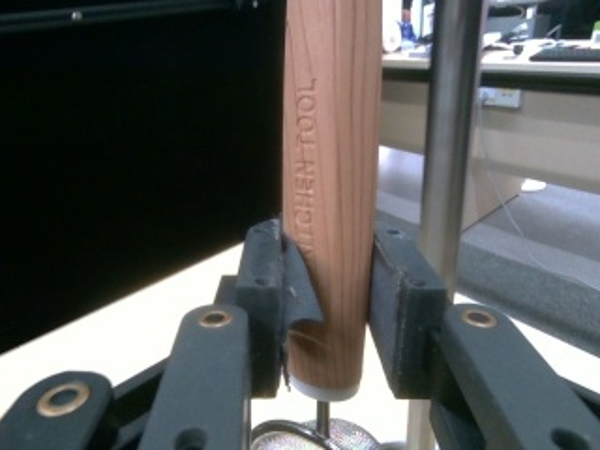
Find any pole and give the pixel.
column 452, row 141

Where in the image do you see a handle, and how far from the camera (in millimeters)?
column 332, row 188, 89 mm

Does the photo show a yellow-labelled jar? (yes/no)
no

